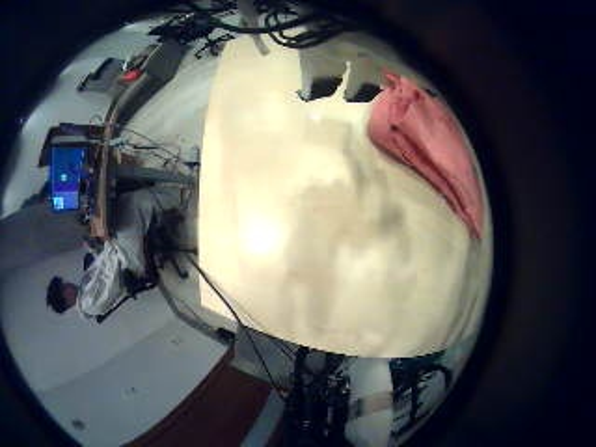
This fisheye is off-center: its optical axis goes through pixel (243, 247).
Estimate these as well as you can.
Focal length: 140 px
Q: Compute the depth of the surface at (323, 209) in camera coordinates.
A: From where the picture was taken, the surface at (323, 209) is about 16.3 centimetres away.
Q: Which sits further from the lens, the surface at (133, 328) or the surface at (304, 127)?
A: For the surface at (304, 127) versus the surface at (133, 328), the deeper object is the surface at (133, 328).
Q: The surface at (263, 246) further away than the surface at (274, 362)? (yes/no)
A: No
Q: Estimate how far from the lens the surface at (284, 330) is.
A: The surface at (284, 330) sits 22.9 centimetres from the camera.
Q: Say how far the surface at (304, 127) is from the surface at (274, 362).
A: Measured in 3D, the distance from the surface at (304, 127) to the surface at (274, 362) is 70.3 centimetres.
